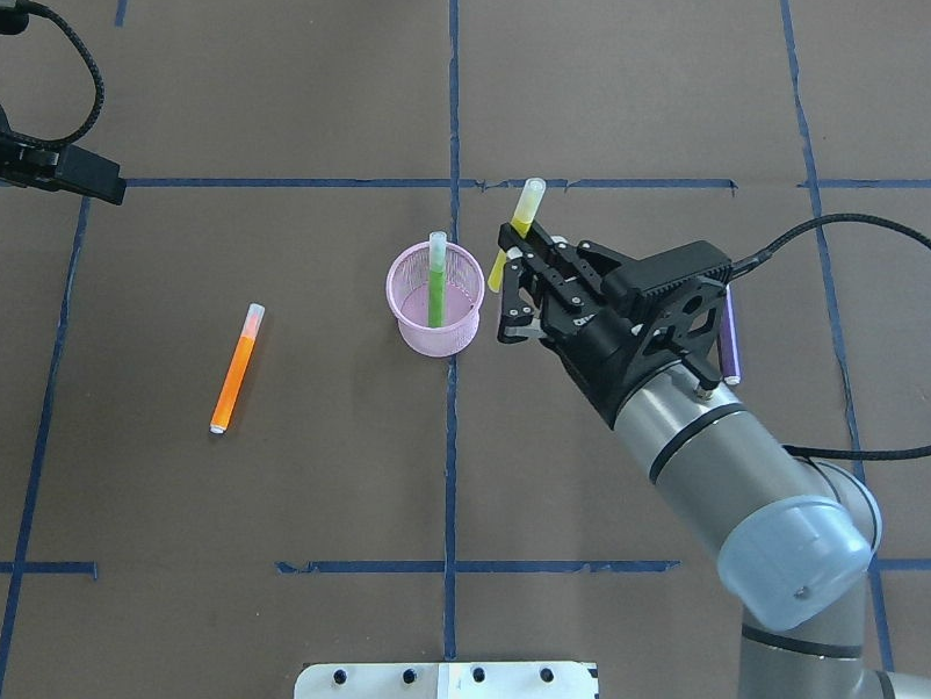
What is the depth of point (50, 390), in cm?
81.6
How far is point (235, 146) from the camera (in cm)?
91.2
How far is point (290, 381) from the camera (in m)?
0.819
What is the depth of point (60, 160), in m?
0.564
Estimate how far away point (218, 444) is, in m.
0.793
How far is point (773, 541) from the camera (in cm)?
43.7
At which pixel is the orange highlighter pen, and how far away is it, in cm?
(255, 311), 83.4 cm
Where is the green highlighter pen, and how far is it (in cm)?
(435, 302), 79.3 cm
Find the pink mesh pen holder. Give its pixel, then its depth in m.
(434, 302), 0.793 m
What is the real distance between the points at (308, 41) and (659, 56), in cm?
41.8
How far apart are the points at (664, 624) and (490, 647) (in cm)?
16.0
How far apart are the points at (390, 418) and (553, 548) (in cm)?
19.9
